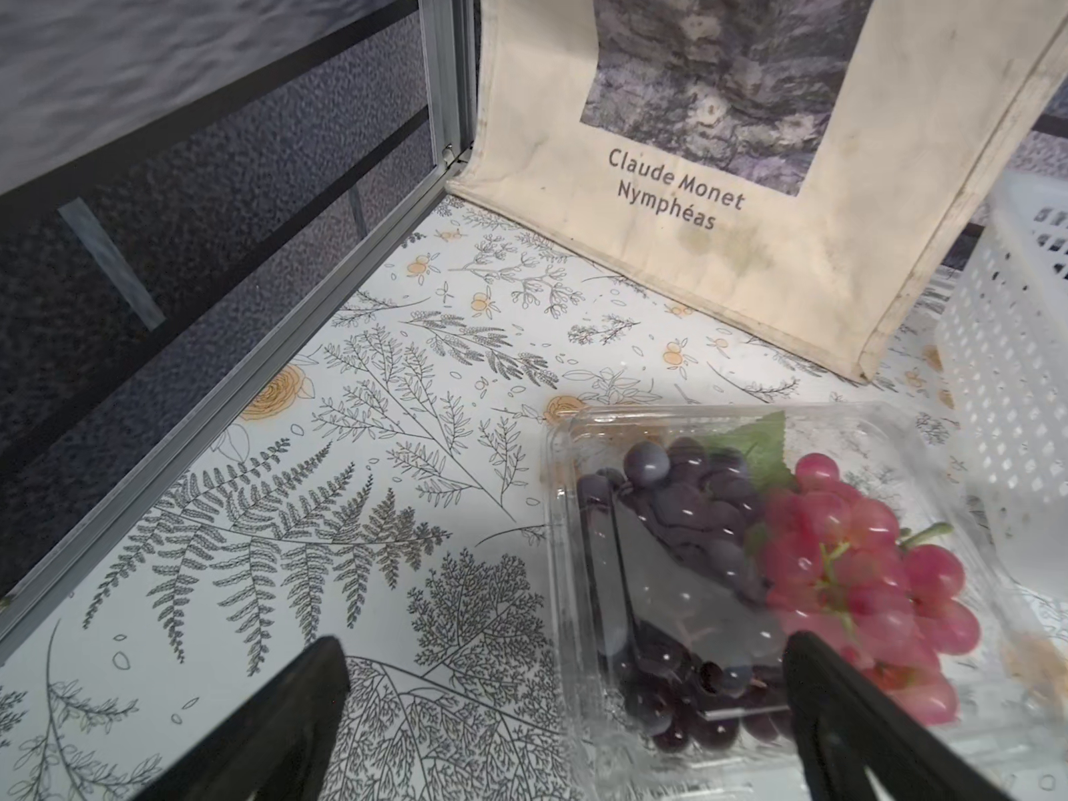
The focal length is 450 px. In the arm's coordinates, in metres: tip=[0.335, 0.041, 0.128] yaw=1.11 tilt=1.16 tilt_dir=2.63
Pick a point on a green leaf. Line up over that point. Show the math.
Green leaf: pixel (759, 438)
Spot straight below the gripper: (526, 720)
Offset right in the picture ≈ 0.093 m
Offset up in the picture ≈ 0.090 m
Picture right, in the arm's axes = (cos(yaw), sin(yaw)) = (cos(1.11), sin(1.11)) = (0.445, 0.896)
Picture up, in the arm's axes = (-sin(yaw), cos(yaw)) = (-0.896, 0.445)
Move = offset right × picture right + offset up × picture up = 0.093 × (0.445, 0.896) + 0.090 × (-0.896, 0.445) = (-0.039, 0.123) m
Target = tip + move = (0.335, 0.041) + (-0.039, 0.123) = (0.296, 0.164) m
Length of the move = √((-0.039)² + 0.123²) = 0.129 m
Already lined up (within 0.02 m)? 0.129 ≥ 0.02, so no
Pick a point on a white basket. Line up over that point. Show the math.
White basket: pixel (1066, 326)
Spot straight below the gripper: (526, 720)
Offset right in the picture ≈ 0.227 m
Offset up in the picture ≈ 0.126 m
Picture right, in the arm's axes = (cos(yaw), sin(yaw)) = (cos(1.11), sin(1.11)) = (0.445, 0.896)
Picture up, in the arm's axes = (-sin(yaw), cos(yaw)) = (-0.896, 0.445)
Move = offset right × picture right + offset up × picture up = 0.227 × (0.445, 0.896) + 0.126 × (-0.896, 0.445) = (-0.012, 0.259) m
Target = tip + move = (0.335, 0.041) + (-0.012, 0.259) = (0.323, 0.300) m
Length of the move = √((-0.012)² + 0.259²) = 0.259 m
Already lined up (within 0.02 m)? 0.259 ≥ 0.02, so no
